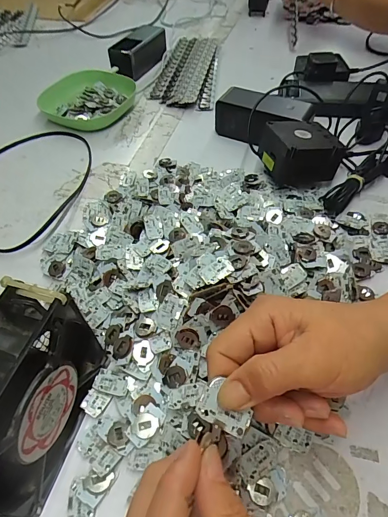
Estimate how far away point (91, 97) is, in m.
0.559
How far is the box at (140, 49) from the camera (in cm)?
66.7
